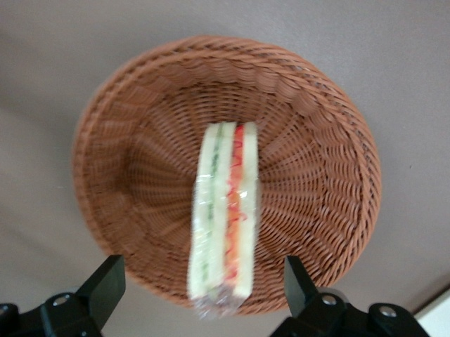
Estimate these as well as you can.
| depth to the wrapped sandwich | 20 cm. |
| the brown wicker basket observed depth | 29 cm. |
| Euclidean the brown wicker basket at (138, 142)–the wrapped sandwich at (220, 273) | 17 cm. |
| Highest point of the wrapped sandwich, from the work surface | 13 cm. |
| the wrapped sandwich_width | 5 cm. |
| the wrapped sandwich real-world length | 16 cm. |
